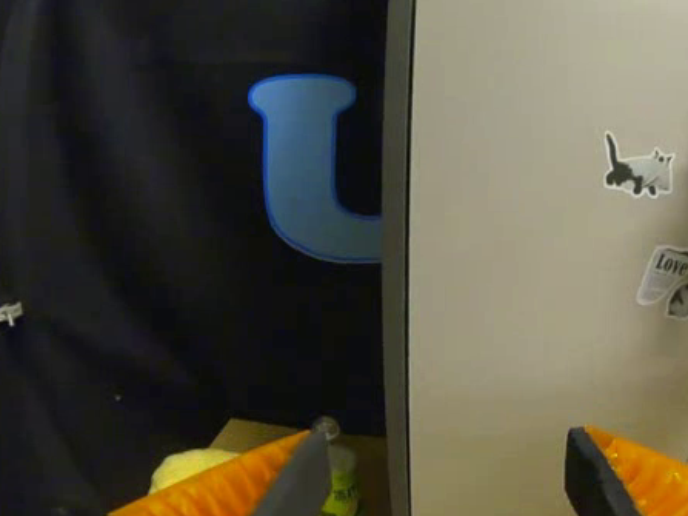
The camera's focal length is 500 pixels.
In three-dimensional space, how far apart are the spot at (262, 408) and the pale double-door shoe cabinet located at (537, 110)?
795 mm

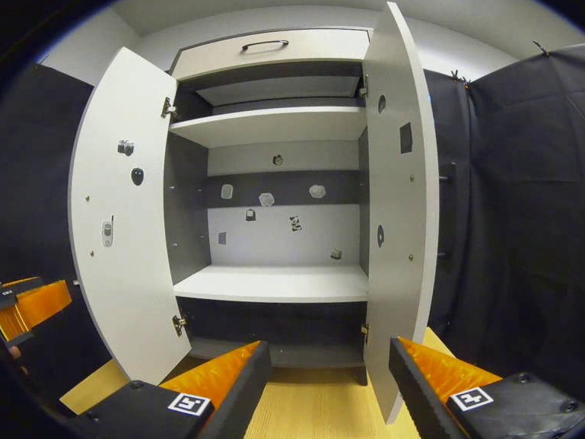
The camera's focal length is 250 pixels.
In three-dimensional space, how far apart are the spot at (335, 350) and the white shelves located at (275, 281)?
264 mm

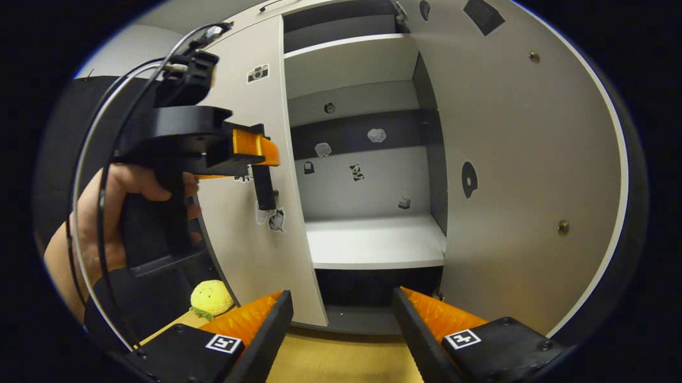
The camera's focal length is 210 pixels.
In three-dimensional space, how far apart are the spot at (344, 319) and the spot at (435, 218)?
363 mm

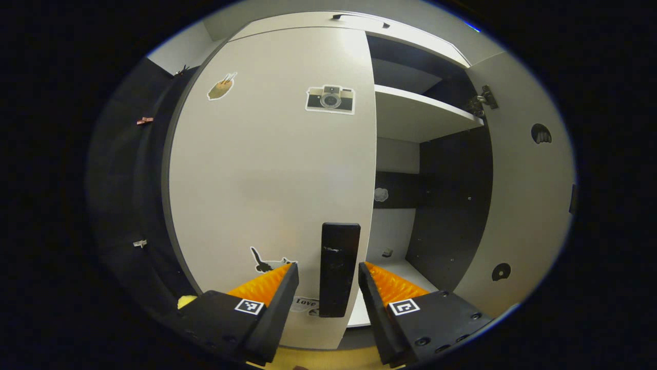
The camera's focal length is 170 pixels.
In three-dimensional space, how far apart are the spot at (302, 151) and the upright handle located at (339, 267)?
118 mm

